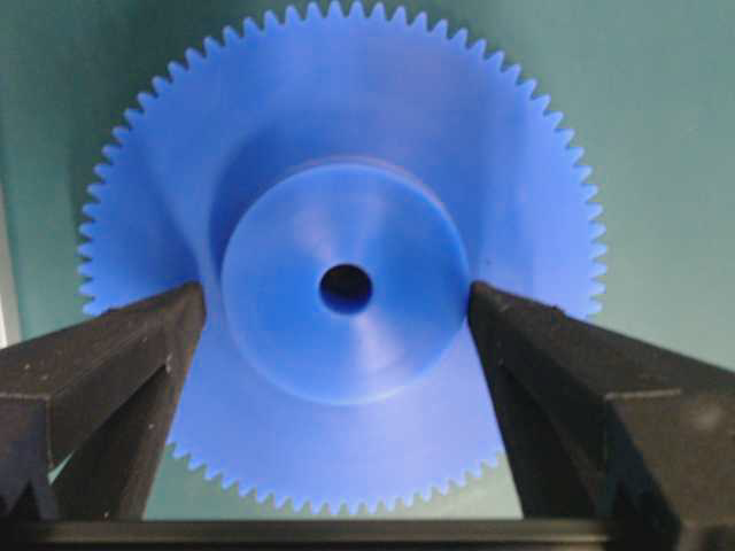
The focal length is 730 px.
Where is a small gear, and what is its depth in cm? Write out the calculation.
Location: (341, 258)
Edge pixels: (191, 465), (470, 47)
Apparent span = sqrt((470 - 191)^2 + (465 - 47)^2) = 503 px
Physical span ≈ 11.5 cm
Distance from the camera = focal length * physical span / apparent span = 730 * 11.5 / 503 = 16.7 cm
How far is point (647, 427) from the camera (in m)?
0.090
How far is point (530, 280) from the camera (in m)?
0.164
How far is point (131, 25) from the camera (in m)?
0.162
